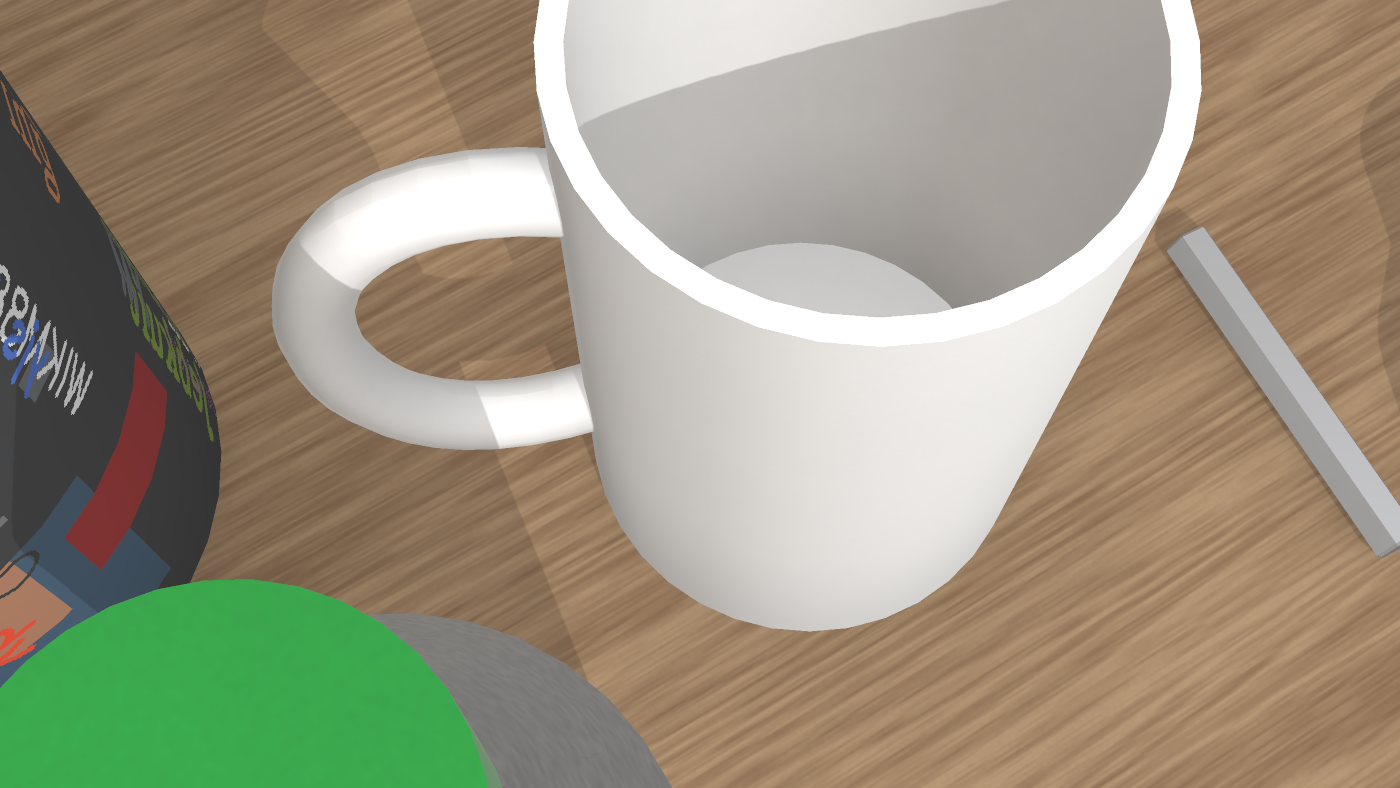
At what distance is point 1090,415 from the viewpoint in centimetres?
27.4

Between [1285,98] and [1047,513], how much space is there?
90 mm

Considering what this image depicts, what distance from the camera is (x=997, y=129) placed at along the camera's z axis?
0.227 metres

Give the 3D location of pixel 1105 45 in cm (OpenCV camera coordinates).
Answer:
(4.6, -3.9, 19.2)

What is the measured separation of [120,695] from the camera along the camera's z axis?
9.1 cm

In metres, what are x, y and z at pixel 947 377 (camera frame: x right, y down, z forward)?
(0.025, -0.002, 0.169)

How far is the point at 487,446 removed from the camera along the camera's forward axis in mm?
243

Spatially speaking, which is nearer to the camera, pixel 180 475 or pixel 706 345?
pixel 706 345

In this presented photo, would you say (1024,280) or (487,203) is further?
(1024,280)

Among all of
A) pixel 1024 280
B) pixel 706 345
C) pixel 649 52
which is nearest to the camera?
pixel 706 345

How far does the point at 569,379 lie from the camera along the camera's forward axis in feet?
0.795

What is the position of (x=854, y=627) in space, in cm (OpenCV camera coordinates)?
(2.4, 3.6, 26.0)

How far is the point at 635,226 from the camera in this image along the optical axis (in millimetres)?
164

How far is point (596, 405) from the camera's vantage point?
0.744 ft

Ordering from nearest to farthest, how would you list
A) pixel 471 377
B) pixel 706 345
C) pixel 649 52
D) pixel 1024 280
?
1. pixel 706 345
2. pixel 649 52
3. pixel 1024 280
4. pixel 471 377

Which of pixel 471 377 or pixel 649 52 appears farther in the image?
pixel 471 377

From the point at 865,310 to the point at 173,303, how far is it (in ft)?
0.375

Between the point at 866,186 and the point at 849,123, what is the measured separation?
17 mm

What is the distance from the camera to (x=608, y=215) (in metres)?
0.165

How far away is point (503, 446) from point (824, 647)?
0.059 m

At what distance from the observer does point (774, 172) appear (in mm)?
258

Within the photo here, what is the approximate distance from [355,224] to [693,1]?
0.053m

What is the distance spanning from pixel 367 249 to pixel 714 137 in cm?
7.2
